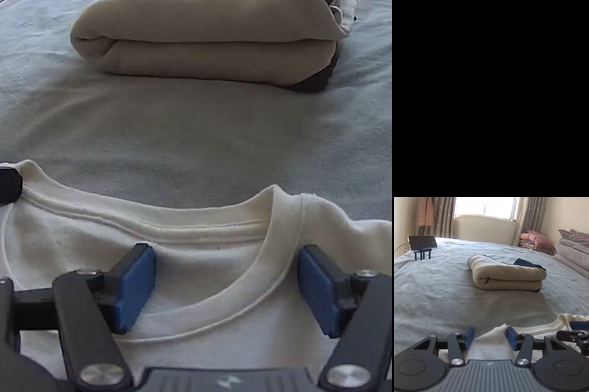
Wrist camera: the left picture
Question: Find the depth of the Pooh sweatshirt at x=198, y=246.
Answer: approximately 16 cm

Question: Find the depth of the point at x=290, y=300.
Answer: approximately 14 cm

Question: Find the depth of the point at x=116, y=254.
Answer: approximately 15 cm

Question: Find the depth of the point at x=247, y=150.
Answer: approximately 21 cm

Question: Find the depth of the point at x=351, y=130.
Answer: approximately 22 cm

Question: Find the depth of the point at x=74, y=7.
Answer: approximately 44 cm

